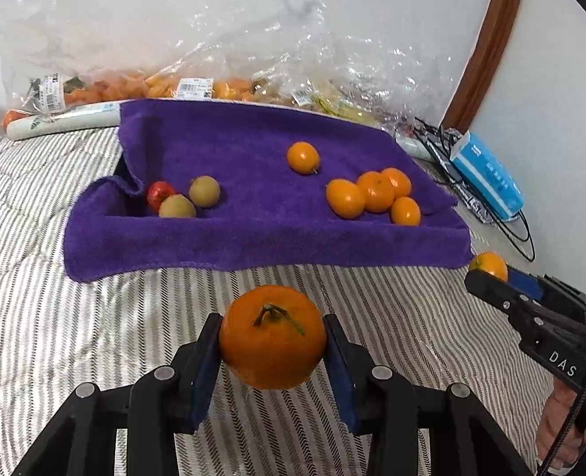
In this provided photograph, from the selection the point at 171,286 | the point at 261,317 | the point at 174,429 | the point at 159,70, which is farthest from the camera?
the point at 159,70

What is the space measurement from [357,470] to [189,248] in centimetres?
17.4

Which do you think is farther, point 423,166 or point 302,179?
point 423,166

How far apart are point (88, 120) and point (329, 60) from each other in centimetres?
36.7

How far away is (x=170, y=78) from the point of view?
329mm

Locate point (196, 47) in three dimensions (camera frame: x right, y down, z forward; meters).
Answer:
(-0.136, -0.287, 0.315)

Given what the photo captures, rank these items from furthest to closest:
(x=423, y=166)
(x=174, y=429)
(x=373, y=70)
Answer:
(x=423, y=166), (x=373, y=70), (x=174, y=429)

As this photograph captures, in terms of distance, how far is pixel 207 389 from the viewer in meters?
0.079

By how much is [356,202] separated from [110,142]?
0.916ft

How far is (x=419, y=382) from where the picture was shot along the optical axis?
16.2 centimetres

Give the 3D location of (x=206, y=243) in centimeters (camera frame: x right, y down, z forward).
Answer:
(-5.4, 0.3, 16.6)

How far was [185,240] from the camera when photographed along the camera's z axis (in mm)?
160

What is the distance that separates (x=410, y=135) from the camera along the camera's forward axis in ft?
1.339

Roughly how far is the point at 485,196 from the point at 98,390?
54.4 centimetres

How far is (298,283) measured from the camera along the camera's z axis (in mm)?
196

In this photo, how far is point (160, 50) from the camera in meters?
0.300

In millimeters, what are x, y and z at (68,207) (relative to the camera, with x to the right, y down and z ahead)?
(-195, -30, 179)

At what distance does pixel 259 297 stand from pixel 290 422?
0.267 ft

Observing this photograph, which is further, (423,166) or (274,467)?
(423,166)

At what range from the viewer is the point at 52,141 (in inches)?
9.02

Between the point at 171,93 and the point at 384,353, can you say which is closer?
the point at 384,353

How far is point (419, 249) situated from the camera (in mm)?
233

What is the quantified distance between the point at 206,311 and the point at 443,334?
0.632ft
